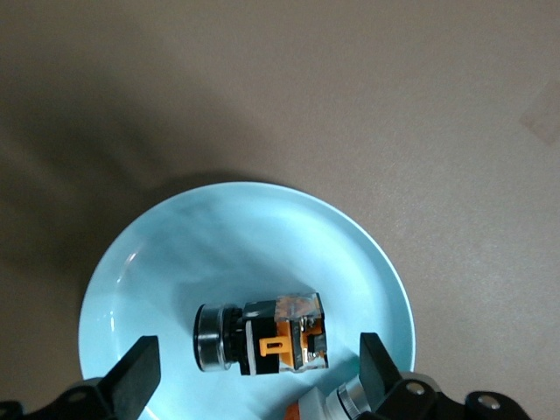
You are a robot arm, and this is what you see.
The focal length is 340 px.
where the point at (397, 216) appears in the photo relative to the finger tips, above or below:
above
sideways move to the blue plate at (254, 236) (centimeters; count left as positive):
+0.6
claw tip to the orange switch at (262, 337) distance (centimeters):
0.5
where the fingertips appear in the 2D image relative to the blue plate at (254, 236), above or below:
below
